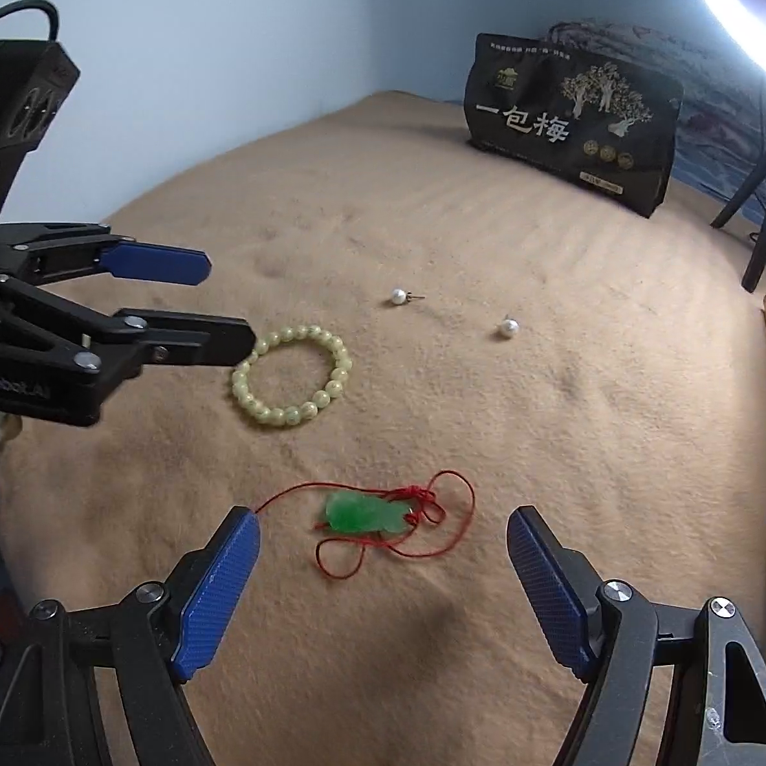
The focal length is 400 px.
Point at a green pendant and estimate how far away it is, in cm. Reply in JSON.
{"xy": [350, 511], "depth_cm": 14.3}
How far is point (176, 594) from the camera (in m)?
0.071
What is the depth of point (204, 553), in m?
0.087
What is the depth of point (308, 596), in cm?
12.6
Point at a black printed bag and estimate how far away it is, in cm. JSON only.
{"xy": [583, 116], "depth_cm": 27.8}
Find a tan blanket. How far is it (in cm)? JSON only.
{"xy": [404, 689], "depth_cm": 10.5}
